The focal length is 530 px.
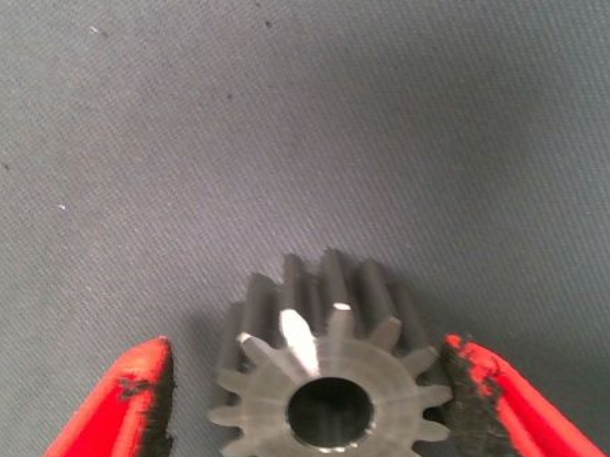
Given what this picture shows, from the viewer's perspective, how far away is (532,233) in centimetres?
10.9

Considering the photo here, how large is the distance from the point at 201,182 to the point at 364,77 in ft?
0.12

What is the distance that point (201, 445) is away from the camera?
123mm

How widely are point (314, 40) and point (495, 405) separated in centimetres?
6.7

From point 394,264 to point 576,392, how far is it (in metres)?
0.05

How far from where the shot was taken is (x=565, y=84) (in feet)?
0.33

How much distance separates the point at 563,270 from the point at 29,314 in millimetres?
113

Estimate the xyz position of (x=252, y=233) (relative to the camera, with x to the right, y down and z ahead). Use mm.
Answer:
(-11, 1, 107)

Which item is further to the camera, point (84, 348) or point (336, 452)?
point (84, 348)

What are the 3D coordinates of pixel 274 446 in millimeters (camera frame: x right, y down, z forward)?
(-5, 37, 88)

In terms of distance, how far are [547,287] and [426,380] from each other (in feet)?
0.14

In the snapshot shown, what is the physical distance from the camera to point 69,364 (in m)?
0.11

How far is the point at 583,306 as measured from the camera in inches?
4.53

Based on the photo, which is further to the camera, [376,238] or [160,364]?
[376,238]

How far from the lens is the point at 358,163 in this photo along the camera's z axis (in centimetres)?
10.3

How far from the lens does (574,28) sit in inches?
3.84

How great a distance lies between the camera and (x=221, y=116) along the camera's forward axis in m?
0.10

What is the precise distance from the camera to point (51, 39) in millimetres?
93

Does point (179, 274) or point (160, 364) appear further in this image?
point (179, 274)

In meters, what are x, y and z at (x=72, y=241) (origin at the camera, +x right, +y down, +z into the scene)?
(-0.048, 0.003, 0.105)

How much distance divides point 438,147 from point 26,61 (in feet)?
0.26
